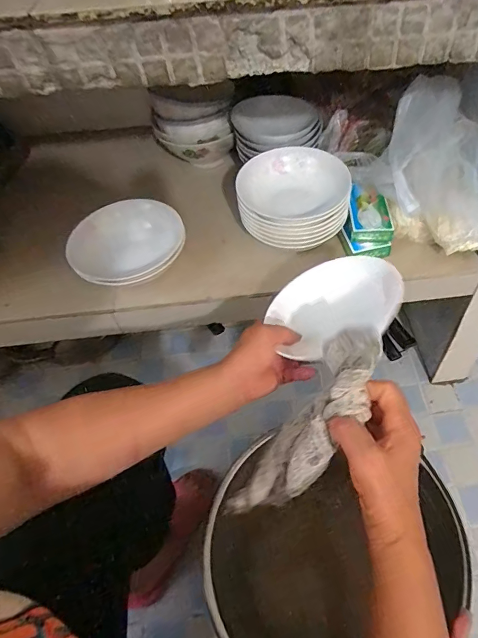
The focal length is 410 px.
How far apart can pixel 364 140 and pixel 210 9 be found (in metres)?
0.429

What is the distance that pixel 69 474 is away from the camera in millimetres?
393

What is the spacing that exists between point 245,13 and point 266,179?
0.311 meters

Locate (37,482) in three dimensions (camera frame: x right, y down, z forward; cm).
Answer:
(-16.8, 13.8, 38.7)

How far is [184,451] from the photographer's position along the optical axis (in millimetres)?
899

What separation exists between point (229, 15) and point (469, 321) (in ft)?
2.042

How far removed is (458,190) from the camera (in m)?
0.558

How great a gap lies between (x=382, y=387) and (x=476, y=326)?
0.498 meters

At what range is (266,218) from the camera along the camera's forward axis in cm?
61.9

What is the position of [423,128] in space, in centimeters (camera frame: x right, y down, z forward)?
(27.1, -27.8, 55.8)

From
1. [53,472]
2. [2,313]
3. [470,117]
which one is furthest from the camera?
[2,313]

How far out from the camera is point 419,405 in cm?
87.5

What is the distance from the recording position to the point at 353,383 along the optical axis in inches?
13.66

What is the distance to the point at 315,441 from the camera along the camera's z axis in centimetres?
36.2

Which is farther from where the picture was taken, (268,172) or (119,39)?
(268,172)

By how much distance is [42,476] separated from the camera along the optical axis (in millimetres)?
388

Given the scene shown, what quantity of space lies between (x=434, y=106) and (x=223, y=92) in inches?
13.44

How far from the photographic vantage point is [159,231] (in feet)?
2.248

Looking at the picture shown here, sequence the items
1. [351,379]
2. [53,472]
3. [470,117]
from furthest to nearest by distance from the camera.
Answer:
[470,117] > [53,472] > [351,379]

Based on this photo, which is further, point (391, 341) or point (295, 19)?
point (391, 341)

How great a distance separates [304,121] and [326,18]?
0.374 metres

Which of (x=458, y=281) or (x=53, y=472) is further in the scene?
(x=458, y=281)

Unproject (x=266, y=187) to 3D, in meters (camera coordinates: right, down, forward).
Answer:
(0.052, -0.217, 0.664)
